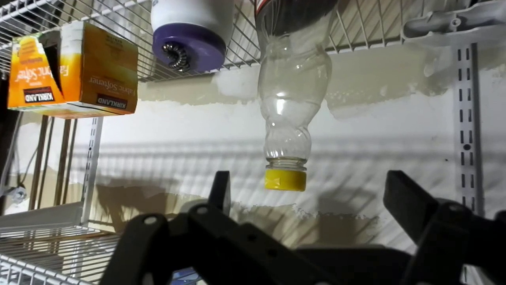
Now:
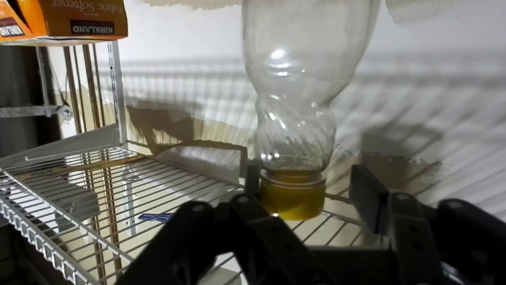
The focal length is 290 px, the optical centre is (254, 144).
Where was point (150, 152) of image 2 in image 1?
[113, 230]
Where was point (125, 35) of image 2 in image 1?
[133, 111]
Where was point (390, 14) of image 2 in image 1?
[331, 113]
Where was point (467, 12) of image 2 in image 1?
[378, 113]
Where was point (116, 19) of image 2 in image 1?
[129, 98]
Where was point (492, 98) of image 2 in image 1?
[403, 167]
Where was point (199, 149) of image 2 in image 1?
hidden
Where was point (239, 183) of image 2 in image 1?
hidden
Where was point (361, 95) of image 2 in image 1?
[315, 168]
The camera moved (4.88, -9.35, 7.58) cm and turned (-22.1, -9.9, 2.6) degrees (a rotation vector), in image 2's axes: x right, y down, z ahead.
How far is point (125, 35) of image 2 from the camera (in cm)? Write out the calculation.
Match in image 1: (133, 111)
Lens distortion: small
Corrected for the turn = (133, 111) rotated by (22.1, 9.9, -2.6) degrees = (174, -3)
Parallax in x = 174 − 125 = 49 px
Pixels from centre = 174 − 254 = -80 px
Depth = (focal length × move right − pixels from centre × move ahead) ÷ parallax = (290 × 4.88 − (-80) × 7.58) ÷ 49 = (1415.2 − (-606.4)) ÷ 49 = 2021.6 ÷ 49 = 41.3 cm
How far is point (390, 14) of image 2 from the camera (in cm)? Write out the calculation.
Match in image 1: (331, 113)
Lens distortion: small
Corrected for the turn = (331, 113) rotated by (22.1, 9.9, -2.6) degrees = (399, -25)
Parallax in y = -25 − 14 = -39 px
Pixels from centre = -25 − 144 = -169 px
Depth = (focal length × move down − pixels from centre × move ahead) ÷ parallax = (290 × (-9.35) − (-169) × 7.58) ÷ (-39) = (-2711.5 − (-1281.02)) ÷ (-39) = -1430.48 ÷ (-39) = 36.7 cm
